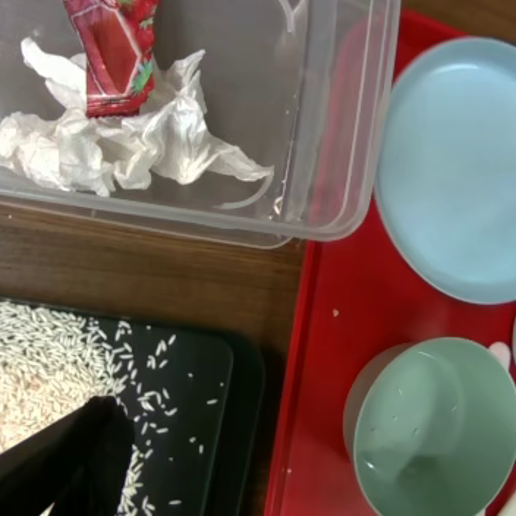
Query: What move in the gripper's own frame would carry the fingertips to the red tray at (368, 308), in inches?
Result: 1.0 in right, 4.0 in down and 7.9 in forward
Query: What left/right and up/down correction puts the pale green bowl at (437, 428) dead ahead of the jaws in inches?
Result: 3.0 in right and 7.3 in down
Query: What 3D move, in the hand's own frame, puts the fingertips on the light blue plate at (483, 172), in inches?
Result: 4.5 in right, 1.1 in down and 10.7 in forward
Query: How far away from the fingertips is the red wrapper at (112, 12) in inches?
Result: 9.0 in
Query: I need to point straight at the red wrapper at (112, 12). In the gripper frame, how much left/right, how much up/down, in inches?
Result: 4.2 in left and 3.0 in up
